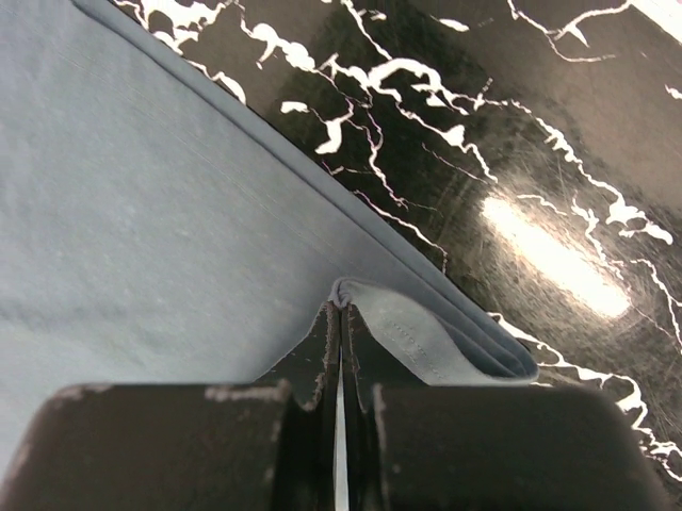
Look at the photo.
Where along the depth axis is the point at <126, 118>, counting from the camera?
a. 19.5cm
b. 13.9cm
a. 19.5cm
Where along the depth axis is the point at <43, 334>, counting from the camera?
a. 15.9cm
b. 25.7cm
b. 25.7cm
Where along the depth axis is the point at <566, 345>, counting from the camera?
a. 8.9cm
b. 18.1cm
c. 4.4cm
b. 18.1cm
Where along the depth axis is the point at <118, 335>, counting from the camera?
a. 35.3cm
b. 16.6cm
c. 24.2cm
c. 24.2cm
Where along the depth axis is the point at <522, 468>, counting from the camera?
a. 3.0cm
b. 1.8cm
a. 3.0cm
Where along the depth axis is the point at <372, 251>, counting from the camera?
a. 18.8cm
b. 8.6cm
a. 18.8cm
